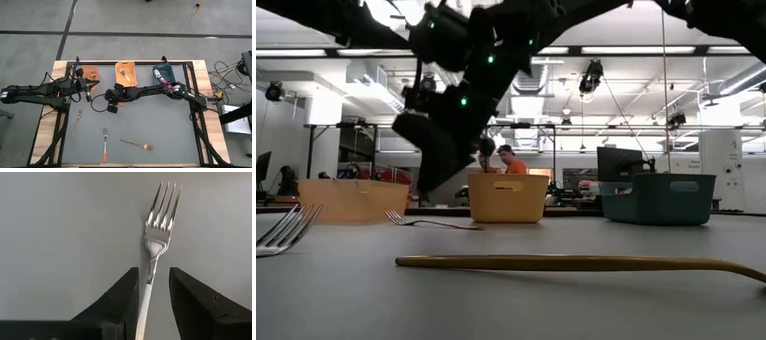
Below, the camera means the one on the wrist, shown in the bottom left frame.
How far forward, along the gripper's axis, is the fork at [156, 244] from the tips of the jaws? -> 5 centimeters in the pointing direction.
